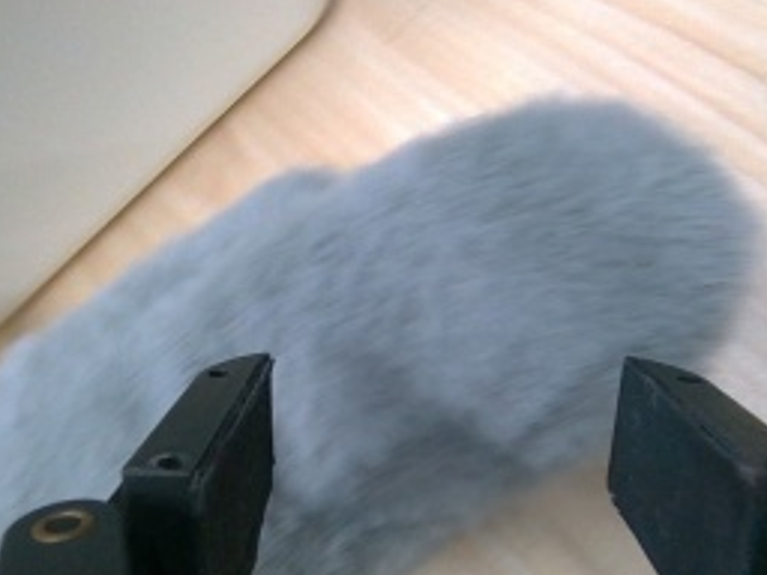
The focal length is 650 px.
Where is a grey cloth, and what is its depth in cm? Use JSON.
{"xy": [447, 283], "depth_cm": 14.0}
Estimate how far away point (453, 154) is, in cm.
13.4
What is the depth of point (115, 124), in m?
0.197
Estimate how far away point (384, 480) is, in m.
0.140
